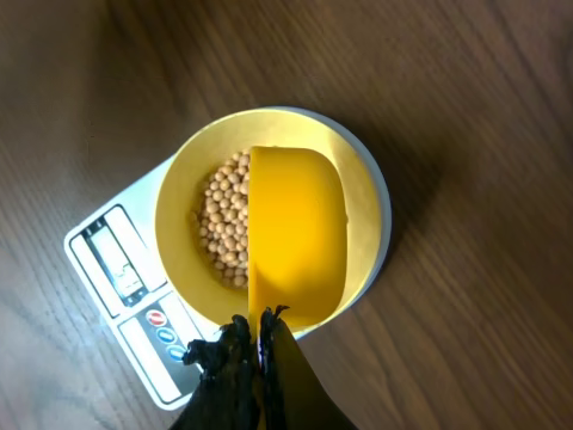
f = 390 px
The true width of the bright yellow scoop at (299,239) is 0.029 meters.
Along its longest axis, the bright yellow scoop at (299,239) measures 0.056 meters.
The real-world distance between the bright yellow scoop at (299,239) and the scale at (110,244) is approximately 0.206 meters.
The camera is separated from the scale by 0.281 meters.
